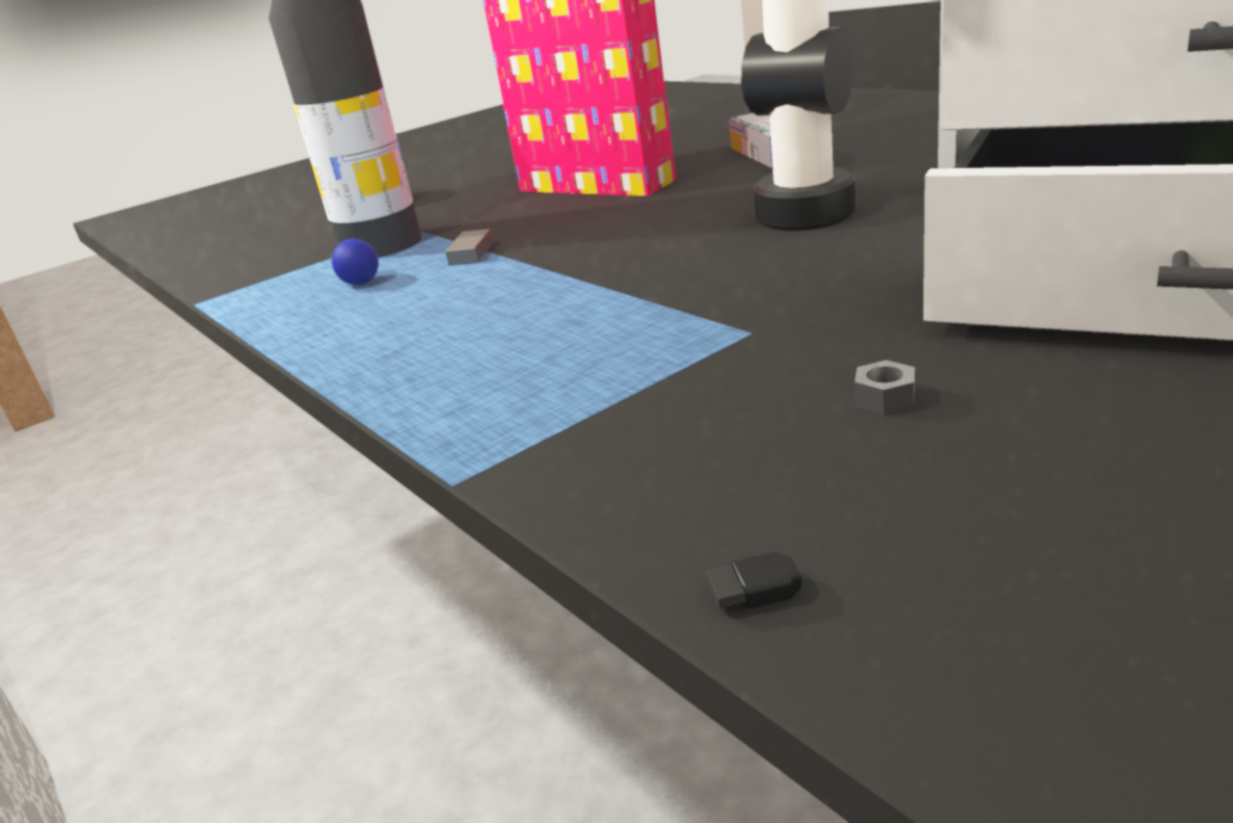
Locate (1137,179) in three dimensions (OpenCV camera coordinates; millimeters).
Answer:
(281, -125, 498)

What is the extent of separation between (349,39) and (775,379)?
0.550 m

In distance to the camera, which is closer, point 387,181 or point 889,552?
point 889,552

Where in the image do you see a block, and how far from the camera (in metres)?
[469,247], 0.875 metres

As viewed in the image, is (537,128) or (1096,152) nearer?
(1096,152)

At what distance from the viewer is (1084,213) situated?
1.701 feet

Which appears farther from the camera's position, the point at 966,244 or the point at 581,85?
the point at 581,85

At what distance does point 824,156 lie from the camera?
0.813 m

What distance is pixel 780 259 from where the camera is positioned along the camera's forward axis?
768mm

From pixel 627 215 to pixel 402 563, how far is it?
1.157 meters

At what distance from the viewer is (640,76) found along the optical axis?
95.1 cm

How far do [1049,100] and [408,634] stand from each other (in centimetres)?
143.3

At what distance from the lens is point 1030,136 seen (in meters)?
0.676

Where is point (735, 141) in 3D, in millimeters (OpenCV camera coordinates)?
(143, -326, 1112)

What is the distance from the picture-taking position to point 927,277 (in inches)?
22.78

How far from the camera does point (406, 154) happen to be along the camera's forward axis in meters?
1.403

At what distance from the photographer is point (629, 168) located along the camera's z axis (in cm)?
99.4

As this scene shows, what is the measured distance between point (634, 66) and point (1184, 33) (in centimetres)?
55.1
